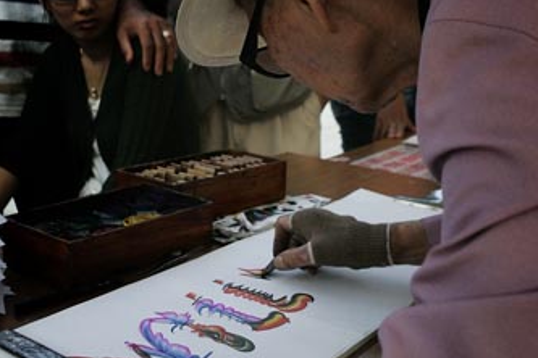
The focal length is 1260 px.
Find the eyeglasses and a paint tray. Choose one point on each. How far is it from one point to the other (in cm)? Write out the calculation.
Eyeglasses: at (252, 33), depth ≈ 171.5 cm
Paint tray: at (105, 234), depth ≈ 177.4 cm
Difference across the image ≈ 35.0 cm
Depth difference = 177.4 − 171.5 = 5.9 cm
Distance = √(difference across the image² + depth difference²) = √(35.0² + 5.9²) = 35.5 cm
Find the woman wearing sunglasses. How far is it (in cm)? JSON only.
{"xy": [88, 84], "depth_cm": 251.0}
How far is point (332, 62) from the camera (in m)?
1.660
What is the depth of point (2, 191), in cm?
236.4
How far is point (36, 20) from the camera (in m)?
2.576
